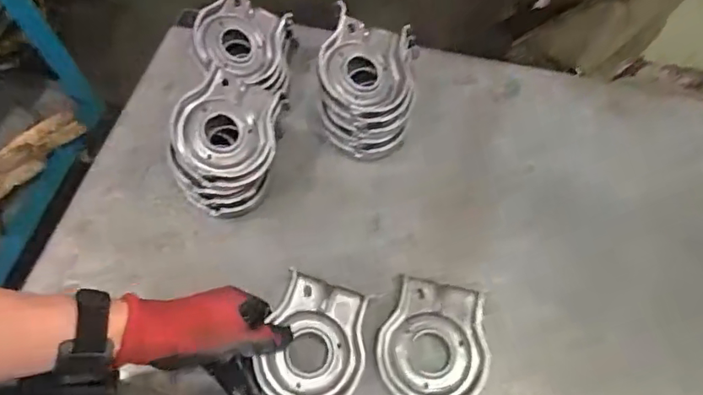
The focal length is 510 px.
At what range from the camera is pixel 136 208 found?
589 millimetres

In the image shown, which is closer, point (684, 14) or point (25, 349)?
point (25, 349)

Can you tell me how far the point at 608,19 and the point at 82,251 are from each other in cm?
124.4

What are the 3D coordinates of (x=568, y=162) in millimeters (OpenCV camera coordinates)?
(260, -42, 618)

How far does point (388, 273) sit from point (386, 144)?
0.149 meters

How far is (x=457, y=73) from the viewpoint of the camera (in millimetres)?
667

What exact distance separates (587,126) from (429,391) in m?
0.377

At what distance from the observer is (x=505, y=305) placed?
1.721ft

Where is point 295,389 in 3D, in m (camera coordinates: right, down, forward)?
(-0.052, 0.179, 0.474)

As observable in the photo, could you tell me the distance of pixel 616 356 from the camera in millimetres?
503

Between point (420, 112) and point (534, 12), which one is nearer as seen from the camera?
point (420, 112)

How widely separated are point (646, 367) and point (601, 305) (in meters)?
0.067

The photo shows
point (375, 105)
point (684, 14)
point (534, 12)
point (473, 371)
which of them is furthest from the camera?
point (534, 12)

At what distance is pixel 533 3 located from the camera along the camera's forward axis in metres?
1.664

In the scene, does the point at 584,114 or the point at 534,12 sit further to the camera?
the point at 534,12

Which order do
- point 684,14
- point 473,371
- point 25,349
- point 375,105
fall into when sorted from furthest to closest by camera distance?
point 684,14
point 375,105
point 473,371
point 25,349

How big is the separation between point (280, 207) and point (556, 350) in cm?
32.8

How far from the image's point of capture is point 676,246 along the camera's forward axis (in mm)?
617

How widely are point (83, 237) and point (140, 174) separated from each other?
0.096 meters

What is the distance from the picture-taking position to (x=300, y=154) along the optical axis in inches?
24.63

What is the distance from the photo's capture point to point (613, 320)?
1.692 ft

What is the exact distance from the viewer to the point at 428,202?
1.971ft

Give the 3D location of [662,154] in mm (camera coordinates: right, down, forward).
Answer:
(379, -52, 629)
